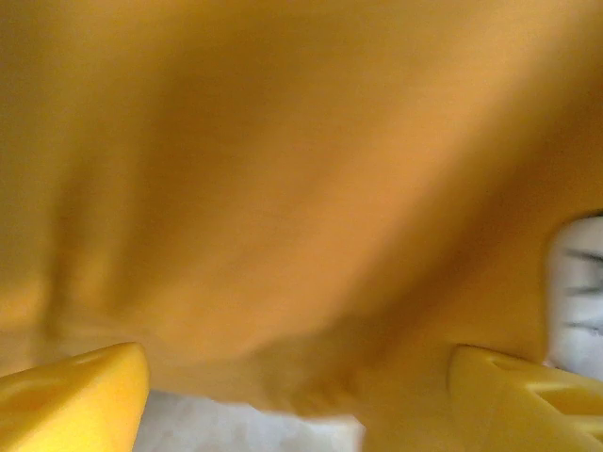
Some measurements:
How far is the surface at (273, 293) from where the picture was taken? 9.9 cm.
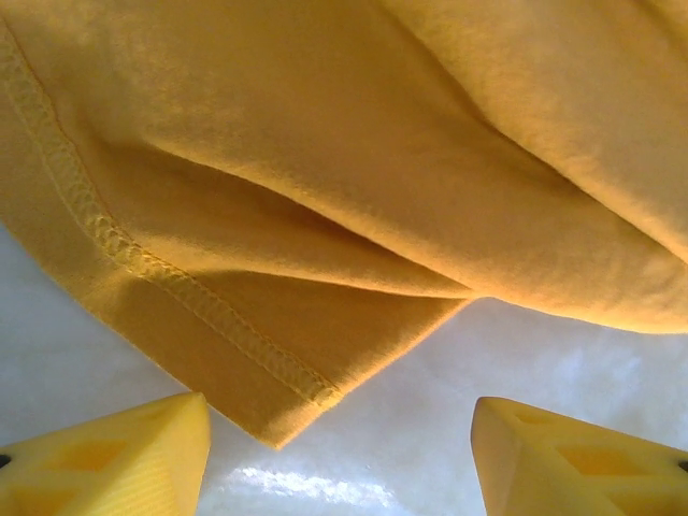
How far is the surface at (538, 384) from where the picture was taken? 14.4 cm.
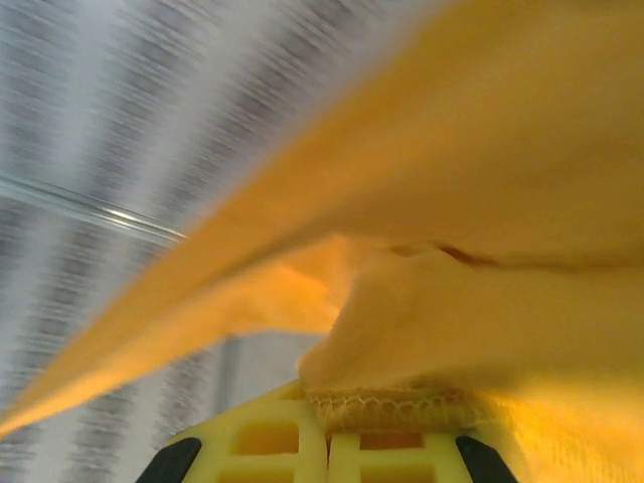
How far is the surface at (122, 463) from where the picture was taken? 72.3 cm.
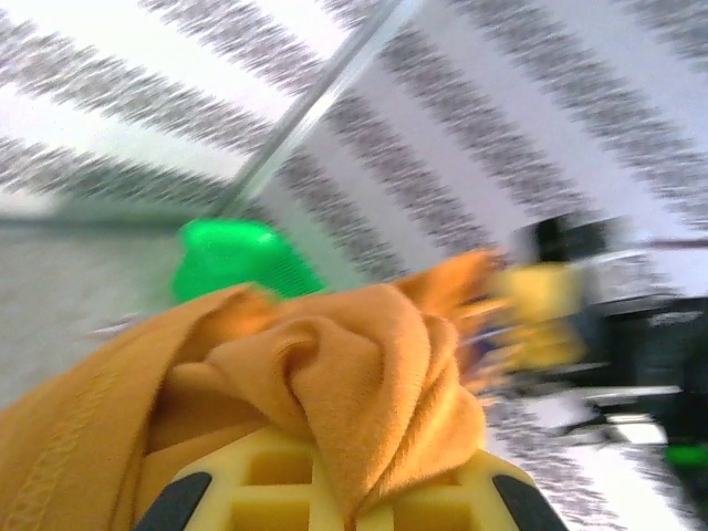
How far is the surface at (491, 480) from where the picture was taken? 6.2 cm.
